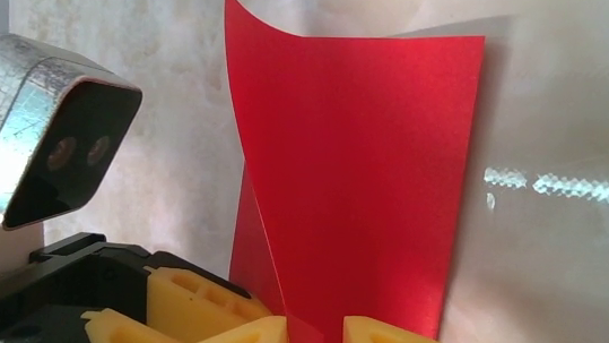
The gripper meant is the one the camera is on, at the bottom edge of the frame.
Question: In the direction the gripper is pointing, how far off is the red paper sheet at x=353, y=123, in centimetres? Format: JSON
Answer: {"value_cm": 5.1}

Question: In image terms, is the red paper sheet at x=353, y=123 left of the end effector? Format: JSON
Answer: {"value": false}

